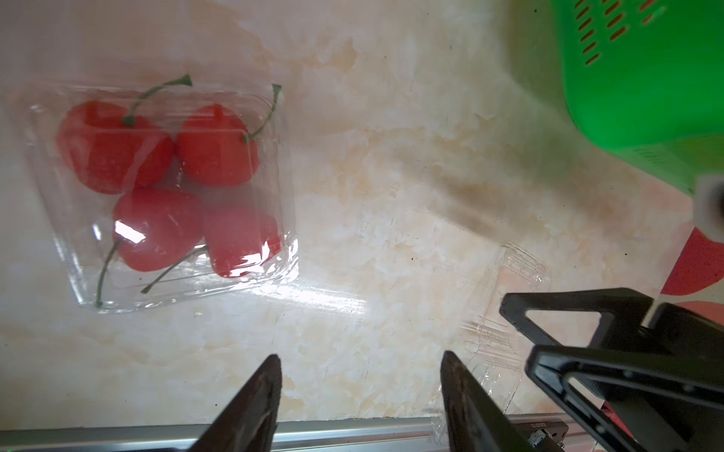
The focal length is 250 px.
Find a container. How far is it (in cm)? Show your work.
Location: (164, 185)
Opposite edges: (143, 85), (164, 303)
Span in pixels = √((164 − 143)² + (303 − 85)²) = 219 px
Real span ≈ 12.1 cm
Distance from the camera = focal length × real span ÷ span in pixels = 250 × 12.1 ÷ 219 = 13.8 cm
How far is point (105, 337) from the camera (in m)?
0.154
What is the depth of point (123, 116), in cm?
10.8
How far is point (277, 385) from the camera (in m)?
0.091
